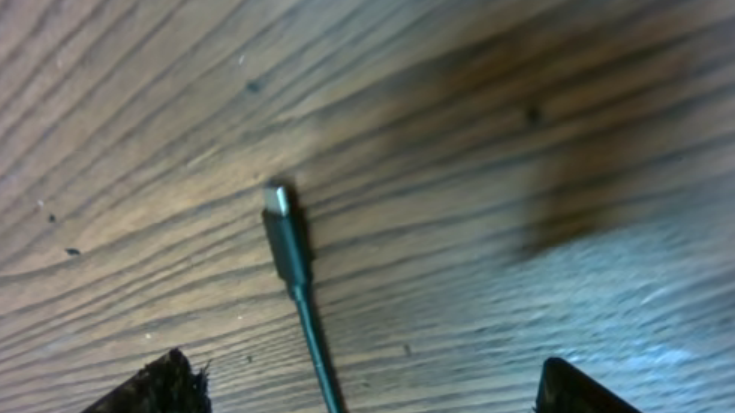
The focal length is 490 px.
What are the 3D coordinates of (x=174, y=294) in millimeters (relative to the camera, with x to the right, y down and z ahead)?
(-62, 28, 157)

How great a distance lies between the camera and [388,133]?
115mm

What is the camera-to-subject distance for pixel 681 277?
10.7 centimetres

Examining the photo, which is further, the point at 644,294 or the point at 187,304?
the point at 187,304

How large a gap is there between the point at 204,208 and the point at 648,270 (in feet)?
0.381

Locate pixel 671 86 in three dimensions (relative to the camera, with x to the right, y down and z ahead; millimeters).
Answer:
(60, -24, 94)

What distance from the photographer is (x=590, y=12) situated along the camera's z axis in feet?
0.306

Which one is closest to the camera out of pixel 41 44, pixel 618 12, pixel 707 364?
pixel 618 12

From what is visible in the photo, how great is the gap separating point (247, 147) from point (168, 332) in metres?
0.078

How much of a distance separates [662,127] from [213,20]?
0.340 feet

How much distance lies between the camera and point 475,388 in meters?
0.136

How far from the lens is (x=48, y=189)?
15.6 centimetres

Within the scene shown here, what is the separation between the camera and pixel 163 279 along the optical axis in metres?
0.156

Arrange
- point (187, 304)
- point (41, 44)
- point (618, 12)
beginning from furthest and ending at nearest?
point (187, 304) > point (41, 44) > point (618, 12)

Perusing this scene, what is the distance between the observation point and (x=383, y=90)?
111 millimetres

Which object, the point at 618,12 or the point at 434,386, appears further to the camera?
the point at 434,386

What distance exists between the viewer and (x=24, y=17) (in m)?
0.133

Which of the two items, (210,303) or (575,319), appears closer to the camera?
(575,319)

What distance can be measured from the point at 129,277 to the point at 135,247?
13 millimetres

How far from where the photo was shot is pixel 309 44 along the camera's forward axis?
11.2cm

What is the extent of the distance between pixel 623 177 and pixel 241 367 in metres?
0.127

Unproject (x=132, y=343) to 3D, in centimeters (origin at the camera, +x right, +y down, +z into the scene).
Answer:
(-8.4, 4.9, 17.3)
